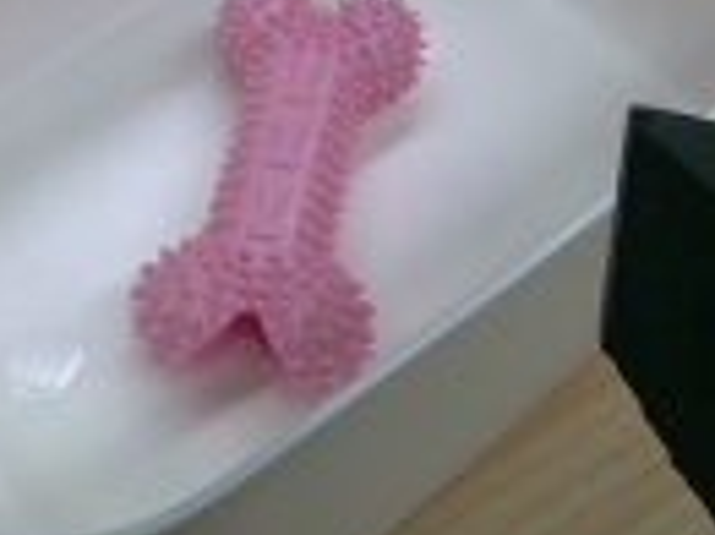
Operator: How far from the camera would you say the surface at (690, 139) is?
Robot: That's 3.9 inches.
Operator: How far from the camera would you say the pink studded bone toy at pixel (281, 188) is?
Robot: That's 11.4 inches.
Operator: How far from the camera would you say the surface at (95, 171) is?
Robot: That's 12.7 inches.
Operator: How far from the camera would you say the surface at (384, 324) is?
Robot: That's 12.3 inches.
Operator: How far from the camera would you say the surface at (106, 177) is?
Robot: That's 12.7 inches.
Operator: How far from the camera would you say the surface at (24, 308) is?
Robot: That's 11.9 inches.
